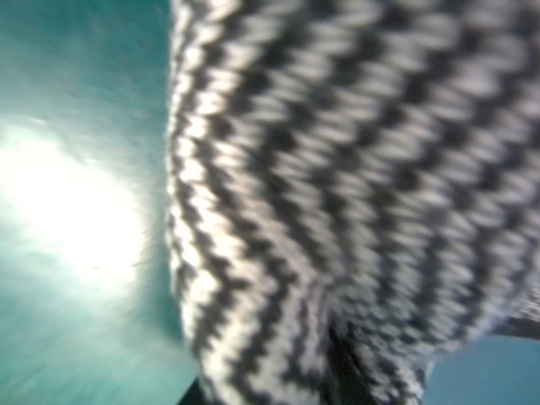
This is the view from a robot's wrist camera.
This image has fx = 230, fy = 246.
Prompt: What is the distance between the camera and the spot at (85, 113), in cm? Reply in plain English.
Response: The estimated depth of the spot at (85, 113) from the camera is 7.2 cm.

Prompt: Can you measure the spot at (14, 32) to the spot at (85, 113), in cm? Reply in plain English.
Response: The estimated distance from the spot at (85, 113) to the spot at (14, 32) is 2.4 cm.

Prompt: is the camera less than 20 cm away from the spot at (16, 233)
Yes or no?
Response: Yes.

